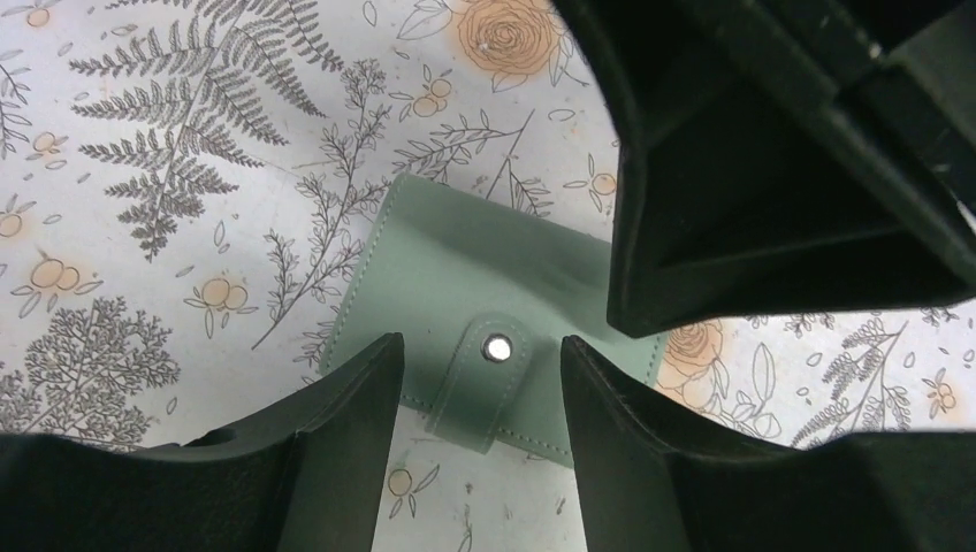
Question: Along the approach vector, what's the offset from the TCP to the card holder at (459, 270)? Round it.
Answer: approximately 1 inch

